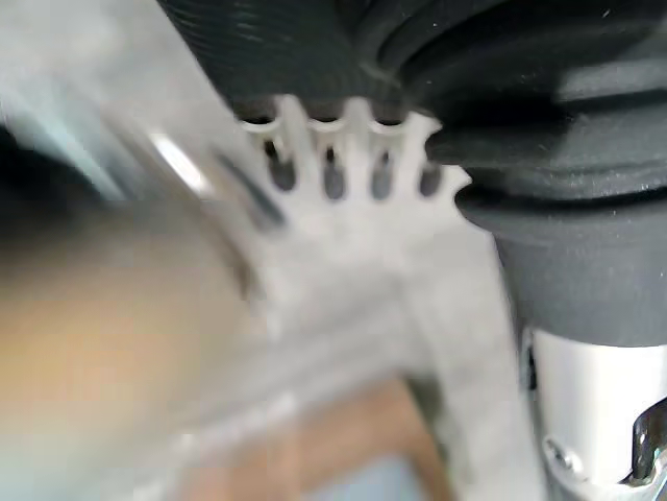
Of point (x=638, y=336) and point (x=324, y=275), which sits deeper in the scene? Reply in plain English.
Point (x=324, y=275) is further.
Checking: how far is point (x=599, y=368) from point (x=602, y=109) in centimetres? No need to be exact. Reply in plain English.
6 centimetres or so.
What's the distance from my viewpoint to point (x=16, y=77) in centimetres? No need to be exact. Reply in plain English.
43 centimetres, roughly.
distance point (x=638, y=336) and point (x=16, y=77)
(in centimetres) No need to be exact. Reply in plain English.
Looks like 68 centimetres.
